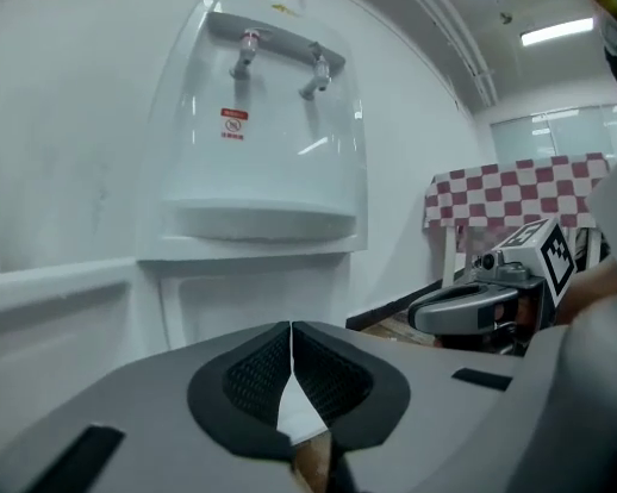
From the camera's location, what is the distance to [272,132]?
0.21 meters

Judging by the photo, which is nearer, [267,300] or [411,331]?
[267,300]

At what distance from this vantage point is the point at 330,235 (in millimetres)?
220

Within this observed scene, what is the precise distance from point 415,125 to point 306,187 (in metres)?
1.11

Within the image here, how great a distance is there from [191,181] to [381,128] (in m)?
0.87

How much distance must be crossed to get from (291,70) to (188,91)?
16.8 centimetres

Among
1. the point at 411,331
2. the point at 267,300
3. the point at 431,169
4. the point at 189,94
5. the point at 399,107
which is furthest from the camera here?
the point at 431,169

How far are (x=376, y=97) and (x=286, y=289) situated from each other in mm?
976

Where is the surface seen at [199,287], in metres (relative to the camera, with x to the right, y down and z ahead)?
(-0.128, 0.051, 0.188)

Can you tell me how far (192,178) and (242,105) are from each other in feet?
0.39

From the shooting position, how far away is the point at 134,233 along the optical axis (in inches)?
4.72

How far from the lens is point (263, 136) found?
20.2 centimetres

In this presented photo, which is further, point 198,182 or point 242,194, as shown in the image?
point 242,194

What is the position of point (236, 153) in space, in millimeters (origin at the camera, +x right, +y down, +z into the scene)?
(-84, -111, 186)

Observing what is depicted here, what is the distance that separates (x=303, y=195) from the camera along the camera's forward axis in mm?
234

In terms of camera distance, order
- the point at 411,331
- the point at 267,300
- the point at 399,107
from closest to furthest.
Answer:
the point at 267,300 → the point at 411,331 → the point at 399,107

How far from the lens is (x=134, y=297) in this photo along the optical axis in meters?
0.12

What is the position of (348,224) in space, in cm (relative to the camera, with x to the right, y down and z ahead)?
(5.2, -2.8, 23.1)

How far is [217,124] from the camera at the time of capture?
169mm

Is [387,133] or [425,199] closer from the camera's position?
[387,133]

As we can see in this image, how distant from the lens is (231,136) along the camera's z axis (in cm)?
18.1

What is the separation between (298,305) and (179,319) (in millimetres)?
168

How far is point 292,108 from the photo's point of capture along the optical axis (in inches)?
8.67
